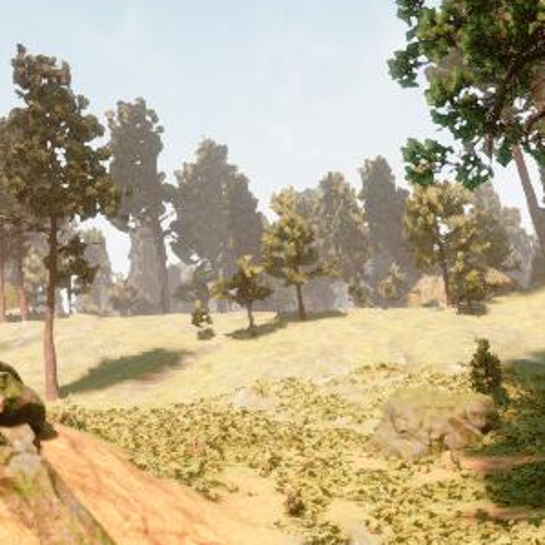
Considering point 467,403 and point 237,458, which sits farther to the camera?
point 467,403

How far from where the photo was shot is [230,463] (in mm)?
21697

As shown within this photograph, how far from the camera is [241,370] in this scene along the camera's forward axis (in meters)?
42.1

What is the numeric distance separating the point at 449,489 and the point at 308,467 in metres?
5.21

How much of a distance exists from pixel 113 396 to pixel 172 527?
88.2 ft

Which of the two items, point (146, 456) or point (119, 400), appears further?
point (119, 400)

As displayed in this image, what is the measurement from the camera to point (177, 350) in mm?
49931

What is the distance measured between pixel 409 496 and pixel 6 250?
65135 mm

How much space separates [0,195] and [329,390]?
56628 millimetres

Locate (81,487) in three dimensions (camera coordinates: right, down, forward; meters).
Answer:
(-4.42, 5.19, 15.09)

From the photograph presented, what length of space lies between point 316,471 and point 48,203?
96.9 feet

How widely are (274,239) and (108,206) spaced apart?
20707mm

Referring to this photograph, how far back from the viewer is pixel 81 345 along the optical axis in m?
56.8

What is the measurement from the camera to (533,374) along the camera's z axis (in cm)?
3358

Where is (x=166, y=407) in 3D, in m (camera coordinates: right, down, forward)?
(-6.14, 8.39, 37.81)

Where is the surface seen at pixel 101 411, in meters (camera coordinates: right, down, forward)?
(-9.71, 8.25, 36.94)

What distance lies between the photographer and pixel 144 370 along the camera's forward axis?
150ft

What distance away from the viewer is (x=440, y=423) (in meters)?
24.5

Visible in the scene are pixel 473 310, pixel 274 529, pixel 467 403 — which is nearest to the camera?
pixel 274 529

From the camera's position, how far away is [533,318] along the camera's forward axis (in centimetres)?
4753

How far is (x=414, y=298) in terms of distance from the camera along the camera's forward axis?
73.5 m

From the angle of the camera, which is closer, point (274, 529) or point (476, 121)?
point (476, 121)

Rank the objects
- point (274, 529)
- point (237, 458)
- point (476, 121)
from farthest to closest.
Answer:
1. point (237, 458)
2. point (274, 529)
3. point (476, 121)
